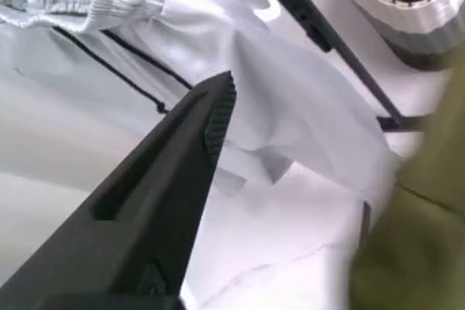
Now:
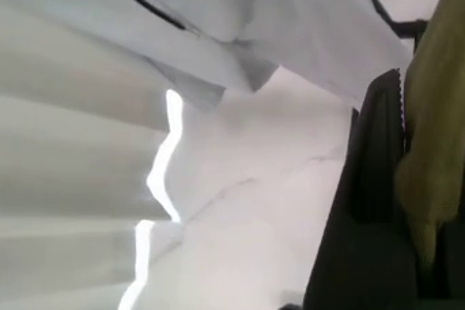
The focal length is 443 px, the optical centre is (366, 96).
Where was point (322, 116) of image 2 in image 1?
[335, 205]
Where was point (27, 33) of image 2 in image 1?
[73, 125]
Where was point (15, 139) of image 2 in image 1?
[51, 223]
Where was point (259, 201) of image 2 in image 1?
[271, 288]
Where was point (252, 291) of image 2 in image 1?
out of view
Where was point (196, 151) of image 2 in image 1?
[214, 235]
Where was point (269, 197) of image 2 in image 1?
[282, 284]
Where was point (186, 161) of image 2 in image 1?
[204, 245]
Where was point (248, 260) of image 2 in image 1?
out of view
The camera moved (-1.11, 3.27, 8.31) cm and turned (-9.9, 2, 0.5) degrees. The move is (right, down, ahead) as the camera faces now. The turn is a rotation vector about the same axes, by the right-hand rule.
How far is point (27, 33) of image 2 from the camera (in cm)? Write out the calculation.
In image 1: (73, 125)
Lens distortion: too large to triangulate
Estimated depth ≈ 93.6 cm
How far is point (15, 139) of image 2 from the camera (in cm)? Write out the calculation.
In image 1: (51, 223)
Lens distortion: too large to triangulate
Estimated depth ≈ 91.9 cm
